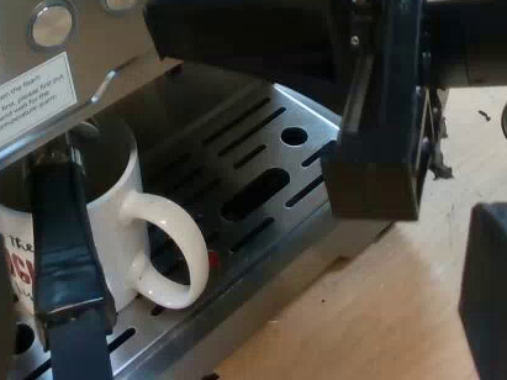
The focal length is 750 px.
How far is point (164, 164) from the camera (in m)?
0.495
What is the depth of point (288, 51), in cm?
21.6
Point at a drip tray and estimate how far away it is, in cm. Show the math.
Location: (243, 169)
Edges: (150, 151), (276, 309)
Size in the image = √((276 - 150)² + (309 - 151)²) = 202 px
Real size ≈ 13.2 cm
Distance = focal length × real size / size in the image = 750 × 13.2 / 202 = 49.0 cm
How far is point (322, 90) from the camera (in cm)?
21.6
